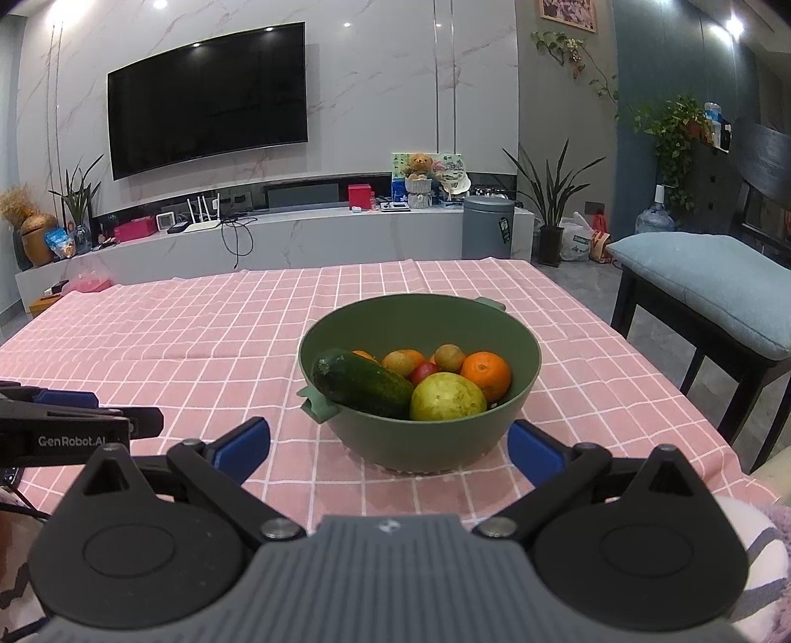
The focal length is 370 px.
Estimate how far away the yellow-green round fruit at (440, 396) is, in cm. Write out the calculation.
Actual size: about 5.6 cm
Edge pixels: (411, 396), (483, 396)
Size in the image = 483 - 411 = 72 px
Depth = focal length * actual size / size in the image = 370 * 5.6 / 72 = 28.8 cm
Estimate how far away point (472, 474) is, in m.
0.271
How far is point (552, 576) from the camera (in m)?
0.042
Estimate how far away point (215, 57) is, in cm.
138.1
